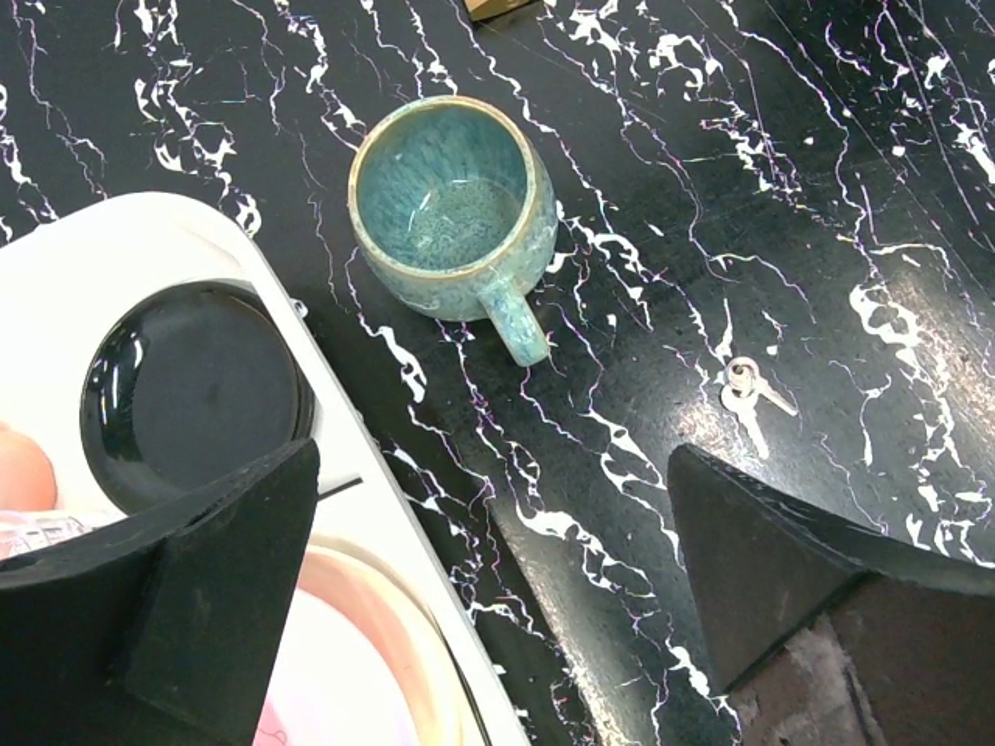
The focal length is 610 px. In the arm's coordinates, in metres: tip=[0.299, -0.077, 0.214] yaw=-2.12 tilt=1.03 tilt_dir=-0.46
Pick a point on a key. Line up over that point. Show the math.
Key: pixel (743, 373)
Going straight down, the gripper lands at: (544, 467)
Gap right in the image ≈ 0.112 m
Gap up in the image ≈ 0.053 m
Image right, in the arm's axes = (cos(yaw), sin(yaw)) = (cos(-2.12), sin(-2.12)) = (-0.522, -0.853)
Image up, in the arm's axes = (-sin(yaw), cos(yaw)) = (0.853, -0.522)
Move = gap right × image right + gap up × image up = 0.112 × (-0.522, -0.853) + 0.053 × (0.853, -0.522) = (-0.013, -0.123) m
Target = tip + move = (0.299, -0.077) + (-0.013, -0.123) = (0.286, -0.200) m
Length of the move = √((-0.013)² + (-0.123)²) = 0.124 m
Lined up already (within 0.02 m)? 0.124 ≥ 0.02, so no
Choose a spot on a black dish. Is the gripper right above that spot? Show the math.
Black dish: pixel (195, 389)
Going straight down, the gripper lands at: (544, 467)
Gap right in the image ≈ -0.211 m
Gap up in the image ≈ 0.043 m
Image right, in the arm's axes = (cos(yaw), sin(yaw)) = (cos(-2.12), sin(-2.12)) = (-0.522, -0.853)
Image up, in the arm's axes = (-sin(yaw), cos(yaw)) = (0.853, -0.522)
Move = gap right × image right + gap up × image up = -0.211 × (-0.522, -0.853) + 0.043 × (0.853, -0.522) = (0.147, 0.158) m
Target = tip + move = (0.299, -0.077) + (0.147, 0.158) = (0.446, 0.081) m
Length of the move = √(0.147² + 0.158²) = 0.216 m
Lined up (within 0.02 m)? 0.216 ≥ 0.02, so no
